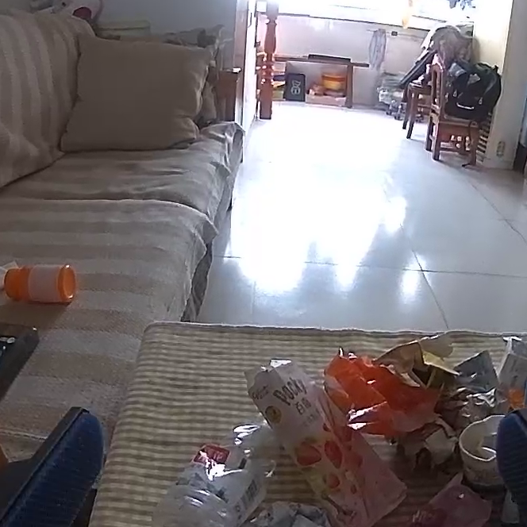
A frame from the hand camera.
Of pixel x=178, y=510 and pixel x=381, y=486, pixel x=381, y=486 is lower.
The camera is 360 millimeters above the table.
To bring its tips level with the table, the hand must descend 266 millimeters.
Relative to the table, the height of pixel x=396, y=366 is 91 millimeters.
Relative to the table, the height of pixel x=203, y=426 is 0 millimeters.
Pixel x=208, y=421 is 0 millimeters above the table.
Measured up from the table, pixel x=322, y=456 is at 62 millimeters.
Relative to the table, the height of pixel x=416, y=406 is 62 millimeters.
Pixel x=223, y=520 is 43 millimeters above the table.
